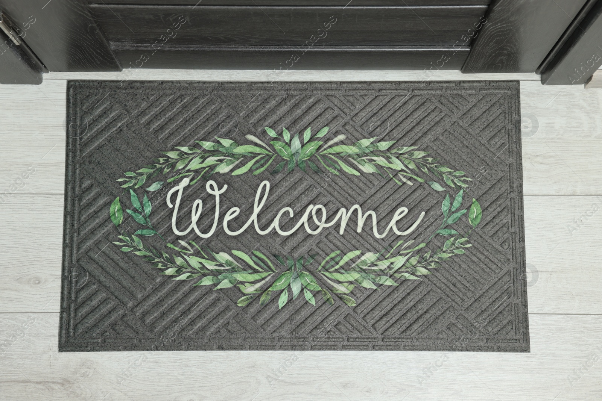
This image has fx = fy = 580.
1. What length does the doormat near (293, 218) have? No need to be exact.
75 cm
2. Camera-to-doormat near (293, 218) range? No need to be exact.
95 cm
